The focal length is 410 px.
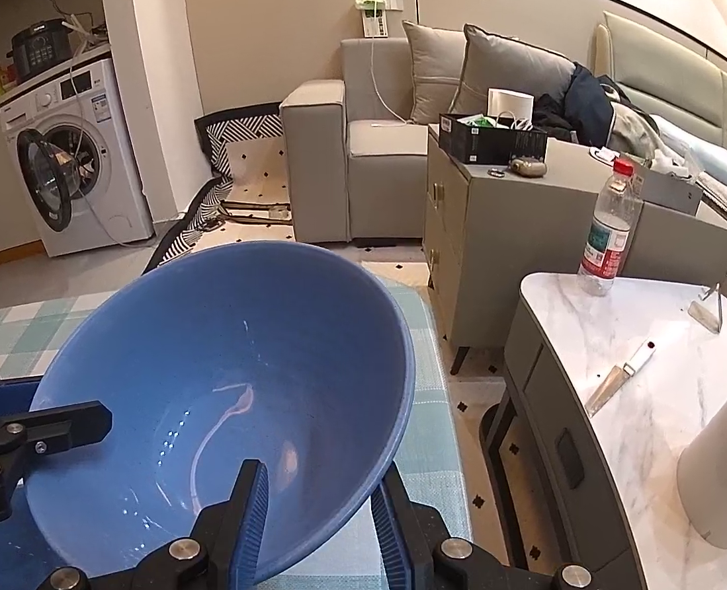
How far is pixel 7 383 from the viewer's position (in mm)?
129

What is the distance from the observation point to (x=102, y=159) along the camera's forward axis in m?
1.339

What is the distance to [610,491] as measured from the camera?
1.108 ft

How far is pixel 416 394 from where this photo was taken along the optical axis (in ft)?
1.056

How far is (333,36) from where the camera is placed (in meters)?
1.613

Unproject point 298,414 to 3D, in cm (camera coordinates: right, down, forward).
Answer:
(-3.1, 5.7, 18.7)

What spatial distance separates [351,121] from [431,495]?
1747mm

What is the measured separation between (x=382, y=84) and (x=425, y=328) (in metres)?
1.576

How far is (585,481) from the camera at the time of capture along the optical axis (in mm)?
395

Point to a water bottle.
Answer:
(608, 227)

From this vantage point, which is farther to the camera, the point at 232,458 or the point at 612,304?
the point at 612,304

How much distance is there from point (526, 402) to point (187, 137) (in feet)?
5.707

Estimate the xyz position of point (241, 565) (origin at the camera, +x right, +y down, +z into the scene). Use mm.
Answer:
(-25, 56, 68)

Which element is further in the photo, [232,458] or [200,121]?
[200,121]

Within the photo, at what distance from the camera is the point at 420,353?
0.362 meters

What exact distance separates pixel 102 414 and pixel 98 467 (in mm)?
26

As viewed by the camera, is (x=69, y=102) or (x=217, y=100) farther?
(x=217, y=100)

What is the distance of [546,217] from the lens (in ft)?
2.168
